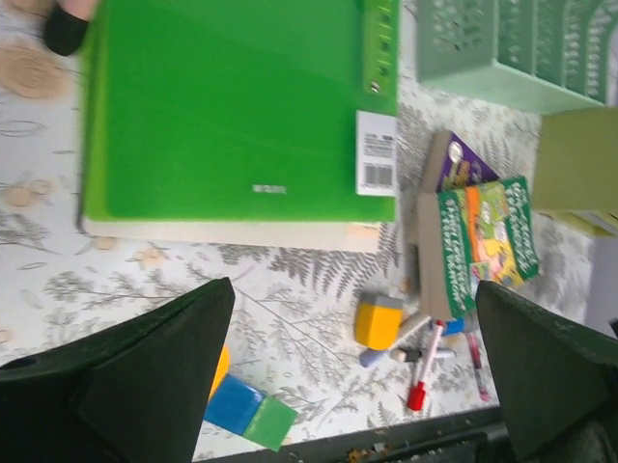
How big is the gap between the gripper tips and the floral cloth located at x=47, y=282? ~0.195 metres
